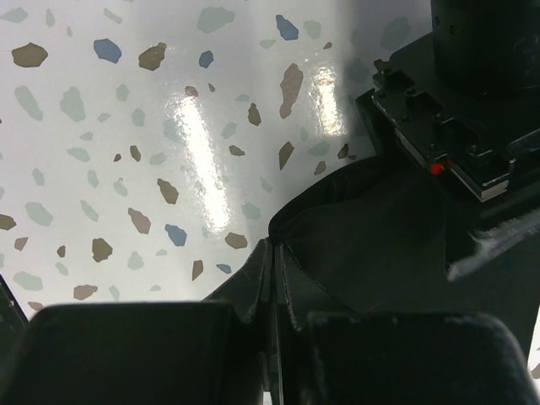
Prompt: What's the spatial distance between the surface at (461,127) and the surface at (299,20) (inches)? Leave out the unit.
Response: 4.5

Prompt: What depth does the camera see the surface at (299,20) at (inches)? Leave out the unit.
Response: 7.3

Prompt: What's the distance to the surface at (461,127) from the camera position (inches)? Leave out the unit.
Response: 4.6

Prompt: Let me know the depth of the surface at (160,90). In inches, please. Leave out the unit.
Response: 7.8

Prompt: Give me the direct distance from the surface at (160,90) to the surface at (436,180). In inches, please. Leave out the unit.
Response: 6.3

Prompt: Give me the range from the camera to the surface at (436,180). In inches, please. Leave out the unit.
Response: 5.0

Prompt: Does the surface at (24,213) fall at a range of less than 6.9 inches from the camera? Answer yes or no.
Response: no

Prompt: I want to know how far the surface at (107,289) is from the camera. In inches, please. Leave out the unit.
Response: 9.8

